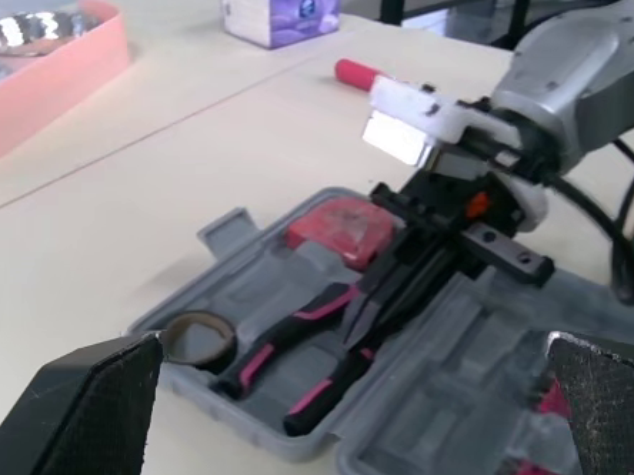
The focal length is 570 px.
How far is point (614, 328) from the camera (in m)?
0.324
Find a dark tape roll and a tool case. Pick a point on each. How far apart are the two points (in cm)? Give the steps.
Dark tape roll: at (213, 361), depth ≈ 29.5 cm
Tool case: at (426, 428), depth ≈ 27.0 cm
Gap in the image plane ≈ 11.0 cm
Depth gap = 29.5 − 27.0 = 2.5 cm
Distance = √(gap in the image plane² + depth gap²) = √(11.0² + 2.5²) = 11.3 cm
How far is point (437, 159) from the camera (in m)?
0.258
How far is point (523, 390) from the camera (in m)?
0.290
